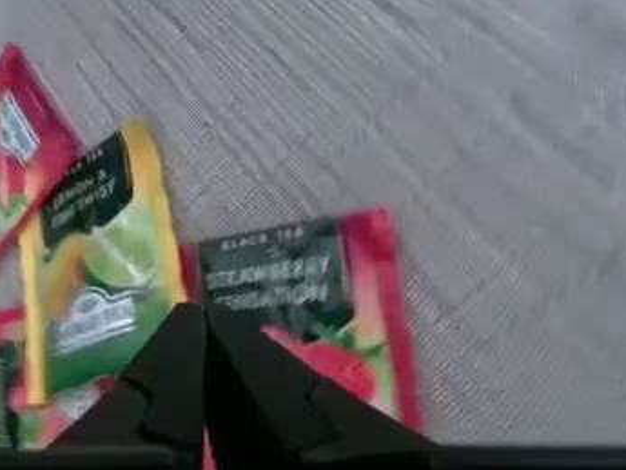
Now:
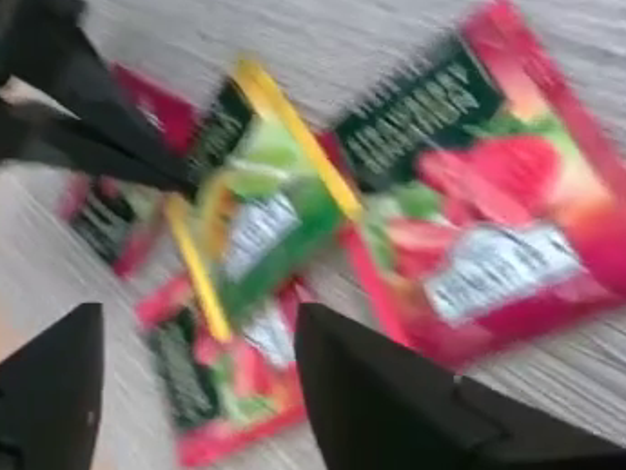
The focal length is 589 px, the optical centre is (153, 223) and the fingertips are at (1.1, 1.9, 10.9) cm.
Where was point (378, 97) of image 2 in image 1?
[246, 237]
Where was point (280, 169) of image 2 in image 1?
[135, 266]
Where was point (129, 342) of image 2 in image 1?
out of view
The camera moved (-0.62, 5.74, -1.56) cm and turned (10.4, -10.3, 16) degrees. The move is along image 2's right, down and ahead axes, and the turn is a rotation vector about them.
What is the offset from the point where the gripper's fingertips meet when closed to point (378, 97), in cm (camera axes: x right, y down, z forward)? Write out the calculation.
Match in image 1: (246, 237)
Lens distortion: small
Corrected for the turn = (246, 237) rotated by (-10.4, 10.3, -16) degrees = (376, 304)
Parallax in y = 304 − 97 = 207 px
Pixels from centre = 304 − 223 = 81 px
Depth = (focal length × move down − pixels from centre × move ahead) / parallax = (589 × 5.74 − 81 × (-1.56)) / 207 = (3380.86 − (-126.36)) / 207 = 3507.22 / 207 = 16.9 cm
Right of the camera = (x − centre x) × depth / focal length = (378 − 153) × 16.9 / 589 = 6.5 cm
Down from the camera = (y − centre y) × depth / focal length = (97 − 223) × 16.9 / 589 = -3.6 cm
Offset = (right, down, depth) − fingertips = (6.5, -3.6, 16.9) − (1.1, 1.9, 10.9) = (5.4, -5.5, 6.0) cm
Between the fingers? no
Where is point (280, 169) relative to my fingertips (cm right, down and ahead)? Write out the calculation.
Match in image 1: (135, 266)
Lens distortion: small
Corrected for the turn = (135, 266) rotated by (-10.4, 10.3, -16) degrees = (270, 365)
Parallax in y = 365 − 169 = 196 px
Pixels from centre = 365 − 223 = 142 px
Depth = (focal length × move down − pixels from centre × move ahead) / parallax = (589 × 5.74 − 142 × (-1.56)) / 196 = (3380.86 − (-221.52)) / 196 = 3602.38 / 196 = 18.4 cm
Right of the camera = (x − centre x) × depth / focal length = (280 − 153) × 18.4 / 589 = 4.0 cm
Down from the camera = (y − centre y) × depth / focal length = (169 − 223) × 18.4 / 589 = -1.7 cm
Offset = (right, down, depth) − fingertips = (4.0, -1.7, 18.4) − (1.1, 1.9, 10.9) = (2.9, -3.6, 7.5) cm
Between the fingers? no
